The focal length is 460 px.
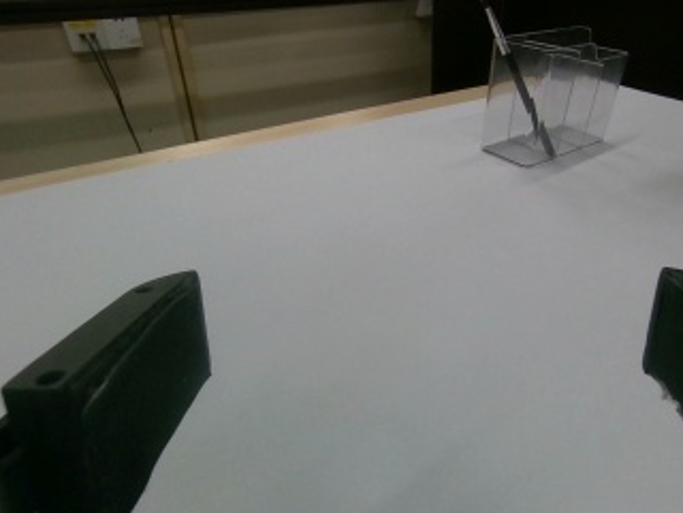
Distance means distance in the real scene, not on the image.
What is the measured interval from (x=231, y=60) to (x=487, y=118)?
4.008 ft

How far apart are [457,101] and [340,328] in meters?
0.457

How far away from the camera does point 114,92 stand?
132.5cm

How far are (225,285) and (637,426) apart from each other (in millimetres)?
217

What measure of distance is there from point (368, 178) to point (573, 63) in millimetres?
191

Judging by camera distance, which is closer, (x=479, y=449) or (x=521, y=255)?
(x=479, y=449)

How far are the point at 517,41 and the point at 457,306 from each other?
0.266 m

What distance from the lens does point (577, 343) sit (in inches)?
8.74

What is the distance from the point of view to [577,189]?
1.174 ft

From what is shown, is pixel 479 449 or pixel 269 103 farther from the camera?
pixel 269 103

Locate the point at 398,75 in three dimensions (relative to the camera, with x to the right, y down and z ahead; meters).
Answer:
(0.211, -0.665, 1.688)

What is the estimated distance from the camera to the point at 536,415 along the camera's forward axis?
0.620 ft

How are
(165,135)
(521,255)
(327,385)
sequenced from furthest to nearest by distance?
(165,135), (521,255), (327,385)

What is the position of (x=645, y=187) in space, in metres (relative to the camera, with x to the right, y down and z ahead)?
(0.249, -0.057, 0.357)

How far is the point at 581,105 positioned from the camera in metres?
0.393

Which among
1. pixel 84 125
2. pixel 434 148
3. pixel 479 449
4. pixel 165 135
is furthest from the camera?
pixel 165 135

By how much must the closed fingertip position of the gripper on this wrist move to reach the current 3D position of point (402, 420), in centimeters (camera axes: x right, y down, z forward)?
(0.6, 6.2, 8.0)

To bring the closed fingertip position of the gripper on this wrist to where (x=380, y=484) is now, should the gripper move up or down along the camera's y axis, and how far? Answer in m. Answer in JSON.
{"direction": "down", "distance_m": 0.077}

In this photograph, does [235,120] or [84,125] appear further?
[235,120]

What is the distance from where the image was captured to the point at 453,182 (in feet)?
1.219

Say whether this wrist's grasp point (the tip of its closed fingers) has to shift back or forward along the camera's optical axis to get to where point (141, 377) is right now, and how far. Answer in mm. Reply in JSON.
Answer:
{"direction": "back", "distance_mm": 39}

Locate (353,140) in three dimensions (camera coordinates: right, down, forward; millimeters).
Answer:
(13, -116, 460)

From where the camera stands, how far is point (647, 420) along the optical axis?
0.604ft

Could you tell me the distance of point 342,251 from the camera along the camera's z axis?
297mm

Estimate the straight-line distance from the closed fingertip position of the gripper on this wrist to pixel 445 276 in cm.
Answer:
16.5

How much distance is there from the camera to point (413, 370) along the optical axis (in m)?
0.213

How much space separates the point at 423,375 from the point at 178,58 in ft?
4.635
